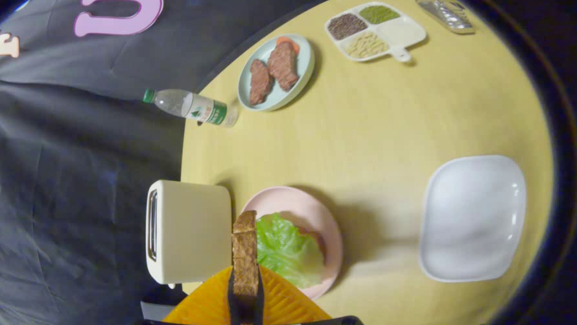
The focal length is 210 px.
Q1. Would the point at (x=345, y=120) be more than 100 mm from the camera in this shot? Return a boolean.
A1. True

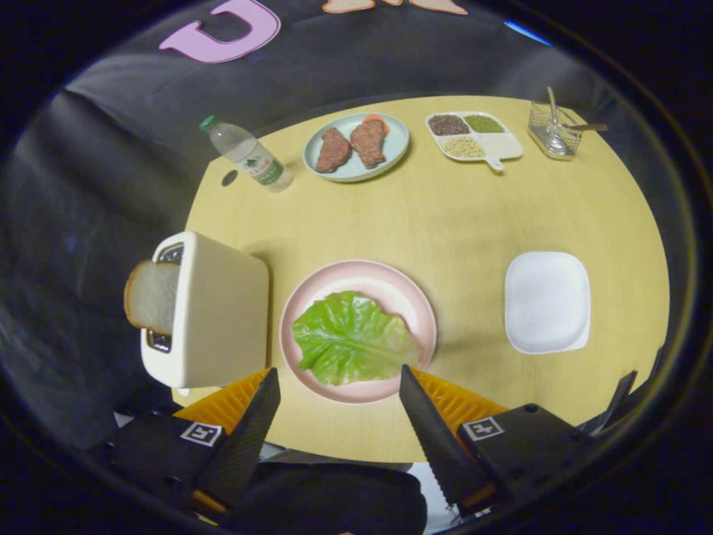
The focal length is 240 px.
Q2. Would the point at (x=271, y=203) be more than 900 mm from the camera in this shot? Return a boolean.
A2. False

